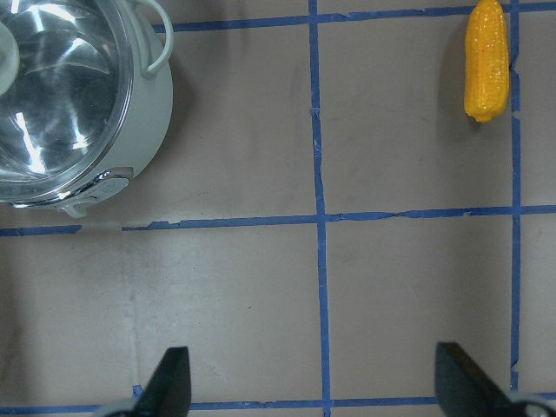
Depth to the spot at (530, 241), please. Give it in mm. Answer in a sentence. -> Seen from the camera, the spot at (530, 241) lies at a depth of 494 mm.
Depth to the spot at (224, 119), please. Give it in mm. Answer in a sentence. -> Seen from the camera, the spot at (224, 119) lies at a depth of 496 mm.
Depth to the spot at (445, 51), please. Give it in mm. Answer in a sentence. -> Seen from the camera, the spot at (445, 51) lies at a depth of 480 mm.
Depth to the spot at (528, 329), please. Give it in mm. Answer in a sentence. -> Seen from the camera, the spot at (528, 329) lies at a depth of 502 mm.
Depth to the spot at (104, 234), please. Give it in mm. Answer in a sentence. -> Seen from the camera, the spot at (104, 234) lies at a depth of 513 mm.
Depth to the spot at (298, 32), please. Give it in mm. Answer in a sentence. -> Seen from the camera, the spot at (298, 32) lies at a depth of 485 mm.
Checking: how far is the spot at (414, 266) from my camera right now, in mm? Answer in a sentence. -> Looking through the camera, the spot at (414, 266) is about 501 mm away.
